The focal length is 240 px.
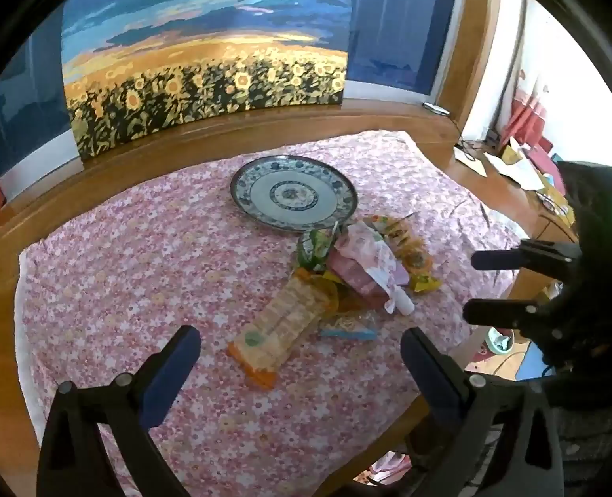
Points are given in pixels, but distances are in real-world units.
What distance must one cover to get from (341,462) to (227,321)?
0.156 m

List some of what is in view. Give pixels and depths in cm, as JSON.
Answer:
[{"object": "long cracker pack", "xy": [276, 325], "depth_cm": 18.5}, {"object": "sunflower painting", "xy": [206, 79], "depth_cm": 27.6}, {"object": "pink flowered cloth", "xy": [111, 273], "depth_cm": 21.1}, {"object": "blue-and-white plate", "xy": [293, 192], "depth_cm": 34.0}, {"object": "wooden table", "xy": [348, 119], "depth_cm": 42.9}]

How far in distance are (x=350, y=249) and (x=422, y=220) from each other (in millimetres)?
209

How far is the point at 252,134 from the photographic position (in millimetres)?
345

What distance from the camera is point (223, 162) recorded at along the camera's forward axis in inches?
13.23

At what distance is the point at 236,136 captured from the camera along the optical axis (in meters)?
0.331

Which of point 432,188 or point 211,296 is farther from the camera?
point 432,188

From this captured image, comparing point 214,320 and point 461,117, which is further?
point 461,117

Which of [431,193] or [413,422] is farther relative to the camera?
[431,193]

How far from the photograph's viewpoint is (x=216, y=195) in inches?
12.29

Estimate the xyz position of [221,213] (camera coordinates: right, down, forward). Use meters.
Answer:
(-0.108, -0.046, 0.295)

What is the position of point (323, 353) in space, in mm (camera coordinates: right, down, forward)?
(15, 89, 191)

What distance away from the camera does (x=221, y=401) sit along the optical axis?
149 millimetres

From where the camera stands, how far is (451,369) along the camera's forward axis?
6.9cm

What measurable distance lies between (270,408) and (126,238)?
259 mm

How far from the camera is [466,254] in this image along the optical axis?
0.970 feet

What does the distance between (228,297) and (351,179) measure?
0.275 m

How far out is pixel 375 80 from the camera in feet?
1.651
